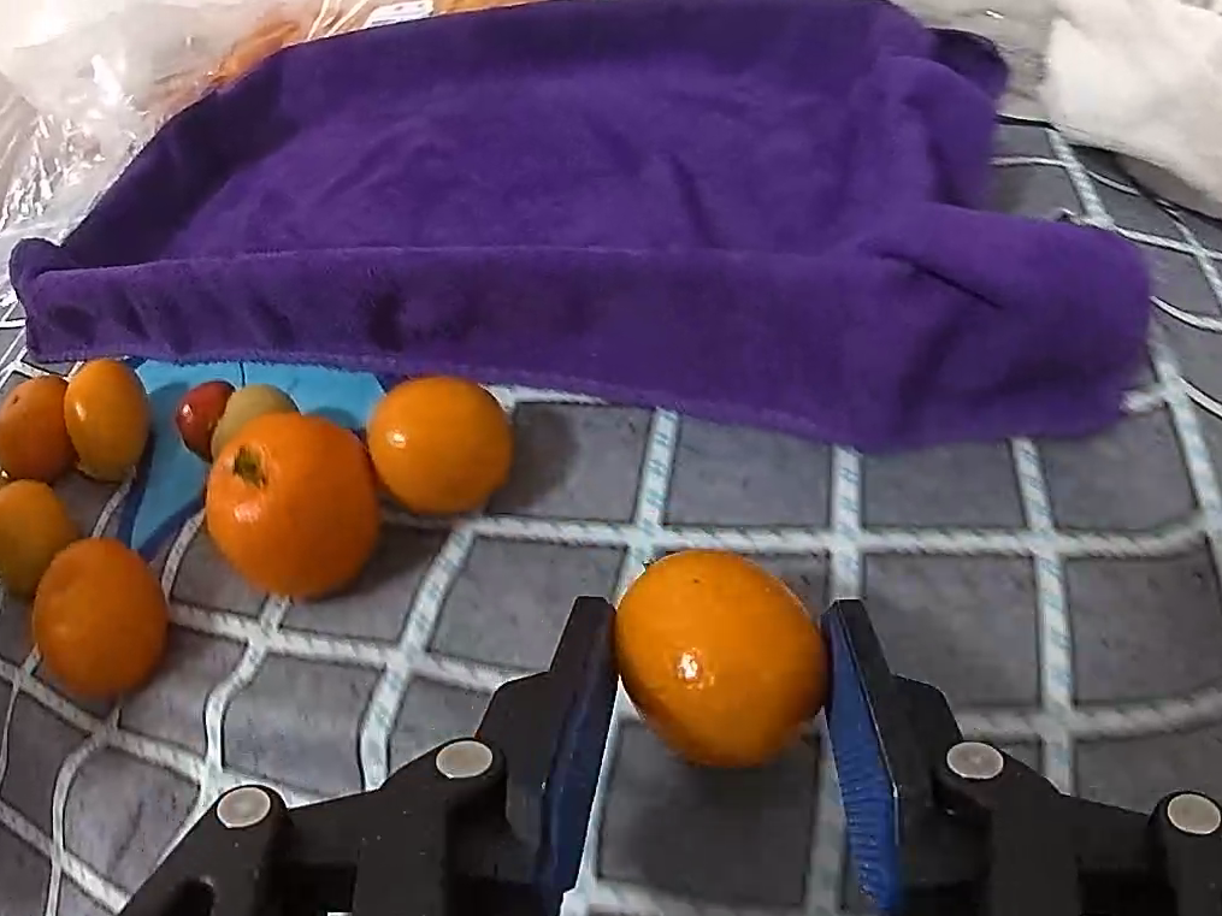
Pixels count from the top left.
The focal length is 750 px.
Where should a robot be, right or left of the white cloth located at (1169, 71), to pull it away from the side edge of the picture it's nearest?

left

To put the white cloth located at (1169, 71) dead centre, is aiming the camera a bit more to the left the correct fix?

no

